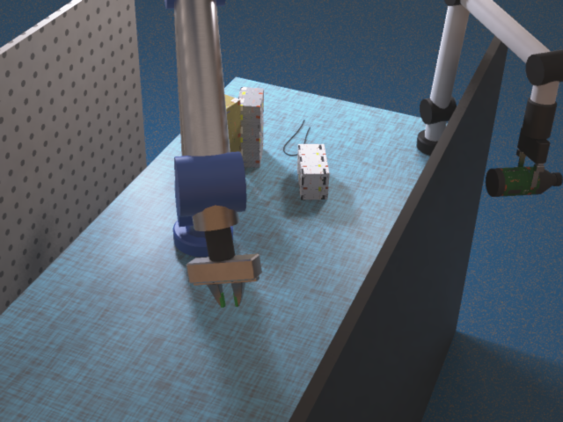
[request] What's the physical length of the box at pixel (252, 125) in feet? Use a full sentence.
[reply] Measured along its longest side, the box at pixel (252, 125) is about 0.6 feet.
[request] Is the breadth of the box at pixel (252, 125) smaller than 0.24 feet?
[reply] yes
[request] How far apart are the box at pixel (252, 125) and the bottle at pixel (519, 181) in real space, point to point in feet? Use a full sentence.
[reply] The box at pixel (252, 125) and the bottle at pixel (519, 181) sit about 2.1 feet from each other.
